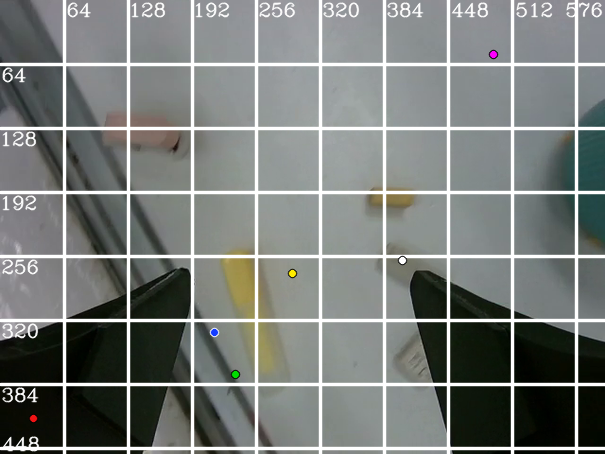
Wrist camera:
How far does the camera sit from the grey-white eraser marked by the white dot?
Somewhere near 30.5 centimeters.
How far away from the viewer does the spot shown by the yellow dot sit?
31.4 centimeters or so.
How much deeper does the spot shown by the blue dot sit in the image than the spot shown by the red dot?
Looks like 24.7 centimeters.
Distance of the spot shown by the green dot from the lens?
The spot shown by the green dot sits about 30.9 centimeters away.
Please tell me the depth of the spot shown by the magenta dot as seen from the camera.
Close to 32.3 centimeters.
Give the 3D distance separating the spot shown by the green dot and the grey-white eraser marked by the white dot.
It's about 16.7 centimeters.
